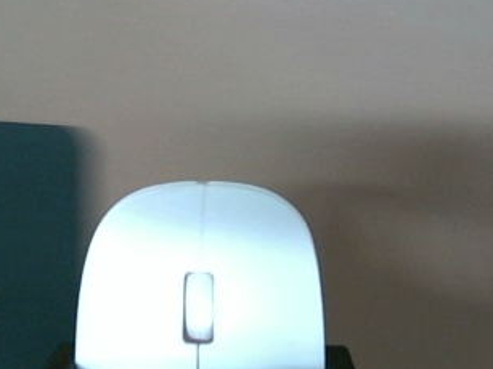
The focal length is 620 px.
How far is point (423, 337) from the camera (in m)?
0.25
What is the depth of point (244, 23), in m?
0.25
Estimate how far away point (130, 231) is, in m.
0.14
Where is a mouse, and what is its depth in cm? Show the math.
Location: (201, 321)
Opposite edges: (76, 349), (323, 349)
Apparent size = 323 - 76 = 247 px
Actual size: about 5.5 cm
Depth = focal length * actual size / apparent size = 620 * 5.5 / 247 = 13.8 cm
